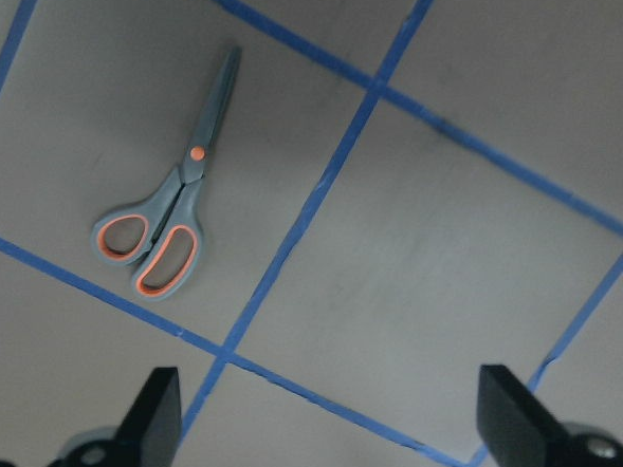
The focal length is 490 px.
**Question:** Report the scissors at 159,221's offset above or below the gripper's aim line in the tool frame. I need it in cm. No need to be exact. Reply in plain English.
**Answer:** Around 5 cm up, I think.

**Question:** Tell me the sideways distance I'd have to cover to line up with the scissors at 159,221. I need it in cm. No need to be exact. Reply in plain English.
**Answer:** Roughly 10 cm to the left for the scissors at 159,221.

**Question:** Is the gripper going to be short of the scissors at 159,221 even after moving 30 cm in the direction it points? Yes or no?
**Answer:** No

